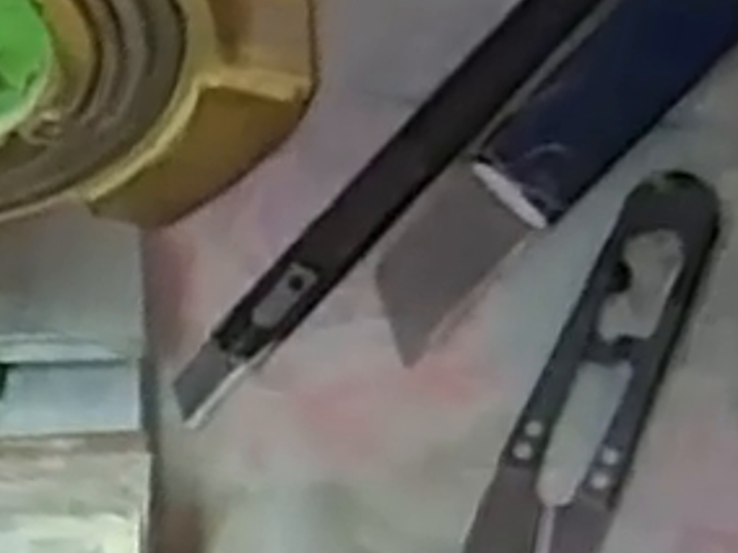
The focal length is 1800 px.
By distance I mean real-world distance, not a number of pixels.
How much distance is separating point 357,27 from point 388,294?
0.062 meters

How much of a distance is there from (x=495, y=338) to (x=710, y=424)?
0.044 m

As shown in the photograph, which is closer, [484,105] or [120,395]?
[120,395]

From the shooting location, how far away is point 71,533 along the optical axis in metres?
0.297

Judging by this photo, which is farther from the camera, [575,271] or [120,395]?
[575,271]

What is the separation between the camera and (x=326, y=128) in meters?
0.366

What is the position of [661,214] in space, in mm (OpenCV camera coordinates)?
(56, -12, 354)

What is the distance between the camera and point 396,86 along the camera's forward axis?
36.9 centimetres

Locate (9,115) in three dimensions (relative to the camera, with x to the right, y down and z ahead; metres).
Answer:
(-0.043, -0.019, 0.214)

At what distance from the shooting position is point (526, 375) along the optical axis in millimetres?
344

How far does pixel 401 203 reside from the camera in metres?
0.351

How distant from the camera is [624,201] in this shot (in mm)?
353

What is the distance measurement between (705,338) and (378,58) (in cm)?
8.7

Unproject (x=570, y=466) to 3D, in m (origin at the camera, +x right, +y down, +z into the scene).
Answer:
(0.037, 0.035, 0.336)

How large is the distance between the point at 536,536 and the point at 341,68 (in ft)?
0.345

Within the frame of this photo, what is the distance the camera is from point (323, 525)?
13.01 inches

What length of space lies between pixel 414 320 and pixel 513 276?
0.85 inches

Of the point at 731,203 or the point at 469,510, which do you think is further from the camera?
the point at 731,203

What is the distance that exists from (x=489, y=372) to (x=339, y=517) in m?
0.041

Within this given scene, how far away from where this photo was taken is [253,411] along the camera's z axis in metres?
0.336

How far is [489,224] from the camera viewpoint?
0.353 m
